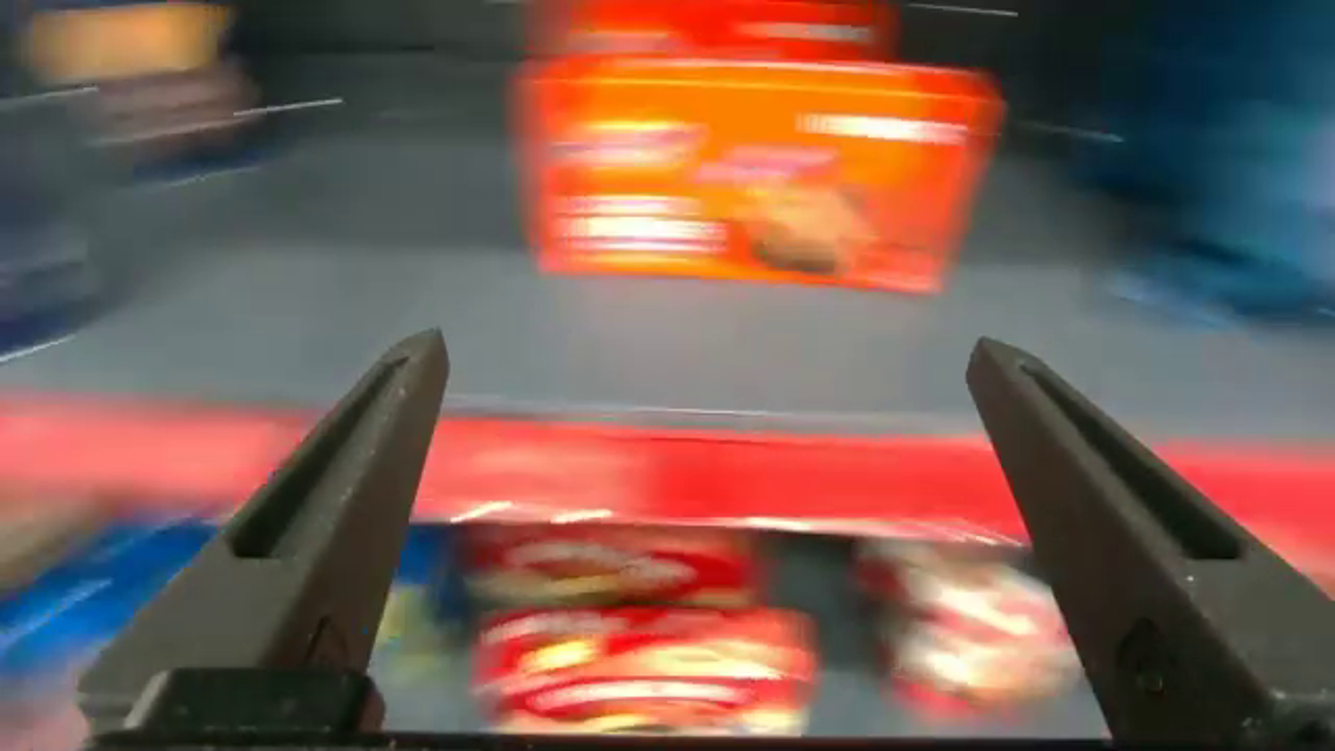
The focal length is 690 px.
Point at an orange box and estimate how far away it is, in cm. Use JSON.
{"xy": [724, 167], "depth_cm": 35.6}
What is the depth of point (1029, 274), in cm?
36.5
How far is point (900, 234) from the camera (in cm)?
38.6
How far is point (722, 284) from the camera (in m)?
0.36
